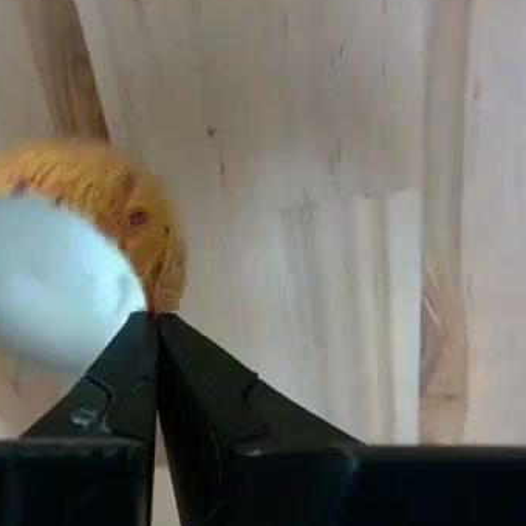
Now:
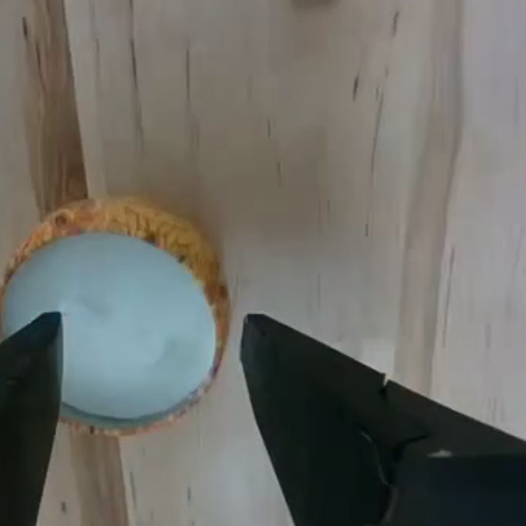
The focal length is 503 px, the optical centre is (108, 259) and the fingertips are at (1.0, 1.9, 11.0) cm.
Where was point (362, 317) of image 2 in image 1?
[386, 175]
